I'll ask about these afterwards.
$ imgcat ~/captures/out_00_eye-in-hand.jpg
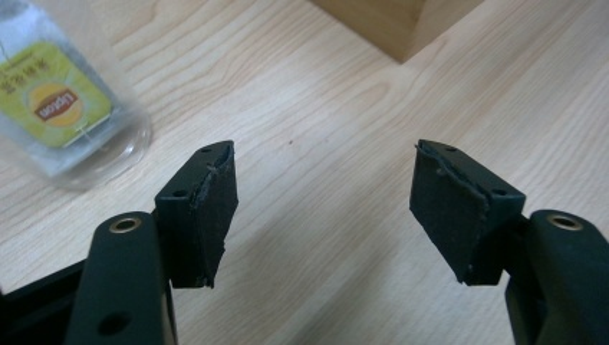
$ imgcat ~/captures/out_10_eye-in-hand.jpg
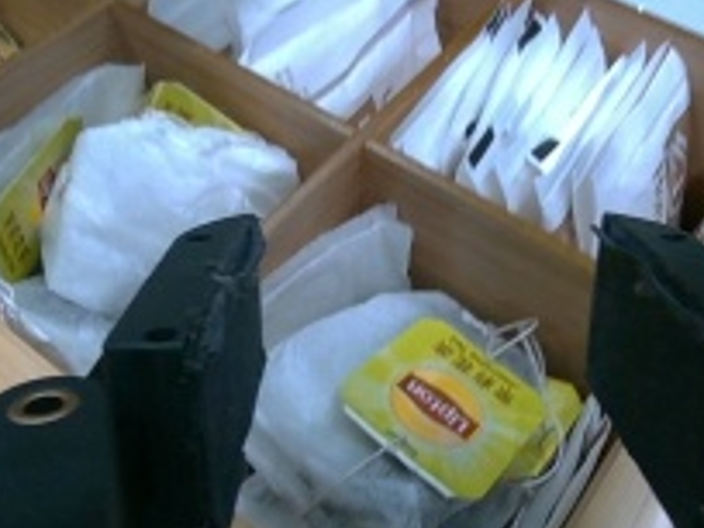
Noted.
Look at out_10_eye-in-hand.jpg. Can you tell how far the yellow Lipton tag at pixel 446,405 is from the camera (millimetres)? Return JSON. {"result_mm": 123}
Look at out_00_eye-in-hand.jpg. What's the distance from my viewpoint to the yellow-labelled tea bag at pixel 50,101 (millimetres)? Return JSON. {"result_mm": 111}
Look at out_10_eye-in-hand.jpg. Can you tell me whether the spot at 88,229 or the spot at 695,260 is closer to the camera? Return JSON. {"result": "spot at 695,260"}
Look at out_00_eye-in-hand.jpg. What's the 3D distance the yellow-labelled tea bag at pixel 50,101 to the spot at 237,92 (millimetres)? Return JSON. {"result_mm": 72}
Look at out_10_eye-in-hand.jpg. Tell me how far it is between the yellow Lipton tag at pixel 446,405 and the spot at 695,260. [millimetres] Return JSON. {"result_mm": 53}
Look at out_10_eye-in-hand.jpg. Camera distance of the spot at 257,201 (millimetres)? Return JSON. {"result_mm": 151}
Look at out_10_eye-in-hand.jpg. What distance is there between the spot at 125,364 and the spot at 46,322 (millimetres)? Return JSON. {"result_mm": 88}
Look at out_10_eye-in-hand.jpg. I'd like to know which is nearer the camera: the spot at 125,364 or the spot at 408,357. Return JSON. {"result": "spot at 125,364"}
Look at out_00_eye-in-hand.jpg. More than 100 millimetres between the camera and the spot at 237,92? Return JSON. {"result": true}
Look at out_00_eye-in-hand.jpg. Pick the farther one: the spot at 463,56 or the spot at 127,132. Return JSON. {"result": "spot at 463,56"}
